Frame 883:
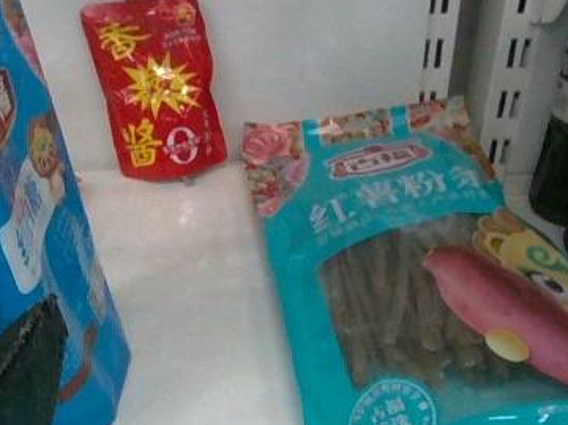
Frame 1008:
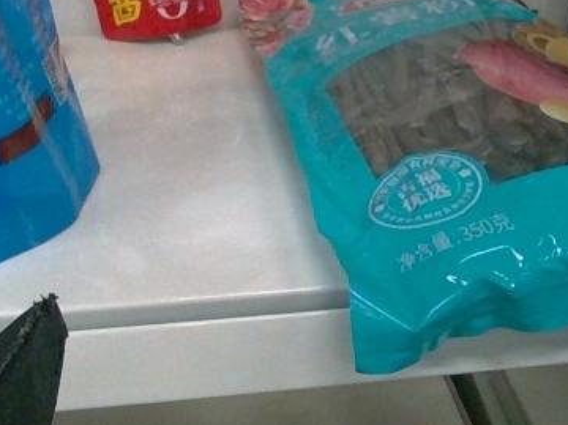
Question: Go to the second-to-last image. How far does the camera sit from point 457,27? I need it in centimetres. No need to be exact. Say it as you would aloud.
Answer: fifty-six centimetres

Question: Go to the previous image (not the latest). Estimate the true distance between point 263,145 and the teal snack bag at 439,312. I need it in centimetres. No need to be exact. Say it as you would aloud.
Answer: twenty-five centimetres

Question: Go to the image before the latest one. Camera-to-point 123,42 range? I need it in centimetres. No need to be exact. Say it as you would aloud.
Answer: fifty centimetres

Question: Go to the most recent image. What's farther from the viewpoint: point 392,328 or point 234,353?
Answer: point 234,353

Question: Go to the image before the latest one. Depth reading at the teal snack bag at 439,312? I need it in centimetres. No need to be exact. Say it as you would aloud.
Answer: thirty-four centimetres

